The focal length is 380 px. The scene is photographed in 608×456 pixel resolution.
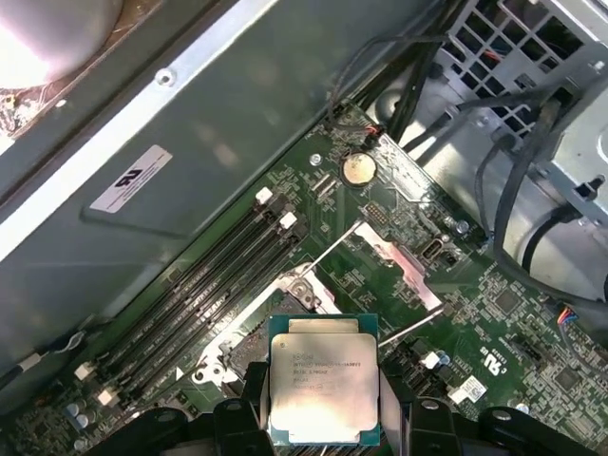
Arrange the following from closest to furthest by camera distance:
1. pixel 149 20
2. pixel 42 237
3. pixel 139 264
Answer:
1. pixel 149 20
2. pixel 42 237
3. pixel 139 264

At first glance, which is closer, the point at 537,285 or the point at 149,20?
the point at 149,20

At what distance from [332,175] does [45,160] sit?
0.559 feet

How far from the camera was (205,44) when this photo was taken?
9.1cm

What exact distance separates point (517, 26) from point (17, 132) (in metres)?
0.314

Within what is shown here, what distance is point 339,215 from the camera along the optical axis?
0.776ft

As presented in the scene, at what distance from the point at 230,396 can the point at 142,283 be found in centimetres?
8.8

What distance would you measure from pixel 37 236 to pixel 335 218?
160 millimetres

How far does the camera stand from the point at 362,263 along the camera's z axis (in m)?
0.234

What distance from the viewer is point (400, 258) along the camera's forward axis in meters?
0.234

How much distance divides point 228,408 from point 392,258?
0.151 metres

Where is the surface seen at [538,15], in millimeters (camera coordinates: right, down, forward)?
(109, -100, 172)

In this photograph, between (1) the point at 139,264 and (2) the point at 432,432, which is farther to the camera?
(1) the point at 139,264

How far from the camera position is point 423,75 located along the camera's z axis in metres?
0.247

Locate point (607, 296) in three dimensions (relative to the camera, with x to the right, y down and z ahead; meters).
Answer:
(0.182, 0.038, 0.222)

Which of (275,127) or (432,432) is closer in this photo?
(432,432)

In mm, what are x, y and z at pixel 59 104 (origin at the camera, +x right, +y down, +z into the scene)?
(-58, -31, 89)

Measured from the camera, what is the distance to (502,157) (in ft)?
0.821

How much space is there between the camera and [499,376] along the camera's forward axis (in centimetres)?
22.8

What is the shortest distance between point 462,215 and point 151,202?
18.1cm

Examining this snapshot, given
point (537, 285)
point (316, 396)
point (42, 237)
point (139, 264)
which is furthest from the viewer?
point (537, 285)

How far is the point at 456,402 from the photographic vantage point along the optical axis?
22.2 centimetres

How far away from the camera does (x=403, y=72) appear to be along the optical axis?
25.6 centimetres
